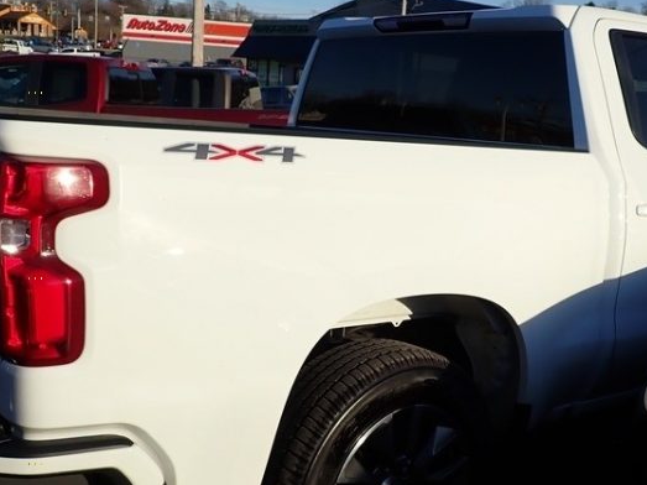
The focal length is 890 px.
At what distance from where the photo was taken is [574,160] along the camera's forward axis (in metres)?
3.22

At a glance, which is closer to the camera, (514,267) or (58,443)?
(58,443)

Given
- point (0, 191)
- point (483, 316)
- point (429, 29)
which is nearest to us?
point (0, 191)

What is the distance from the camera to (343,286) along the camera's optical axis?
100 inches

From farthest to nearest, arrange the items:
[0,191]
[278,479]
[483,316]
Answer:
[483,316] > [278,479] > [0,191]

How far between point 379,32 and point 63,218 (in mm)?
2622

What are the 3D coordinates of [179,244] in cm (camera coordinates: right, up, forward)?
(-36, -1, 224)

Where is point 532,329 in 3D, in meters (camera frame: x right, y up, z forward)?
(0.74, -0.31, 3.10)

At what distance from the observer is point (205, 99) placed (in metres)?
11.8

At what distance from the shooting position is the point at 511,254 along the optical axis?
2953 mm

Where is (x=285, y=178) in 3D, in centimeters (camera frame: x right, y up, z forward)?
(-10, 17, 243)

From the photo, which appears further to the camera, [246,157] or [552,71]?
[552,71]

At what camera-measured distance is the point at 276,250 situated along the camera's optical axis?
2.41 m

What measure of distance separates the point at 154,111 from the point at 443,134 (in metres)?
7.31

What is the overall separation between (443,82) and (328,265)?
184 cm

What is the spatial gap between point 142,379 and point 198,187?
19.7 inches

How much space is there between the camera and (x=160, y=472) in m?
2.26

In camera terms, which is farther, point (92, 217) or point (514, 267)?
point (514, 267)

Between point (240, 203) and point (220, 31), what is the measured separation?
57781 millimetres

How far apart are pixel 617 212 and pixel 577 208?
26 cm

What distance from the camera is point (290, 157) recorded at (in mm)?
2455

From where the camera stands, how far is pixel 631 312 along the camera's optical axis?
348cm

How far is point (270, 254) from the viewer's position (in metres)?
2.40
